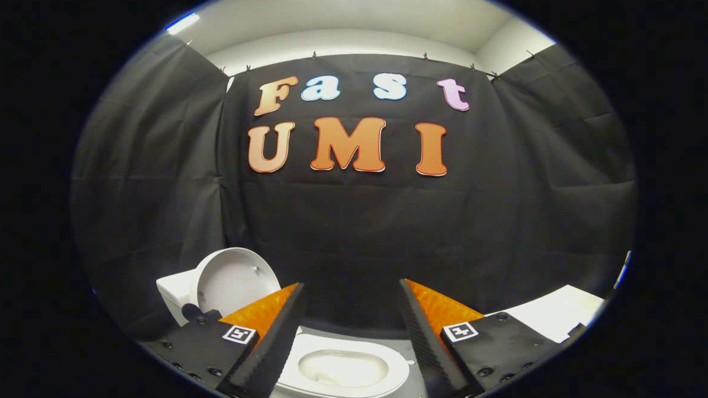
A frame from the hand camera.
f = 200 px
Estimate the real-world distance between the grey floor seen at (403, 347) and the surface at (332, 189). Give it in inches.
47.2 inches.
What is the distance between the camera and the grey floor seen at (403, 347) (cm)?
84.5 centimetres.
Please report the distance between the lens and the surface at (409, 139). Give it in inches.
40.5 inches.
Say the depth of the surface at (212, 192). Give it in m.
1.064 metres.
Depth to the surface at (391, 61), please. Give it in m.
1.067 metres.
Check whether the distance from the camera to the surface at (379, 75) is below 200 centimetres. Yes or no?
Yes.
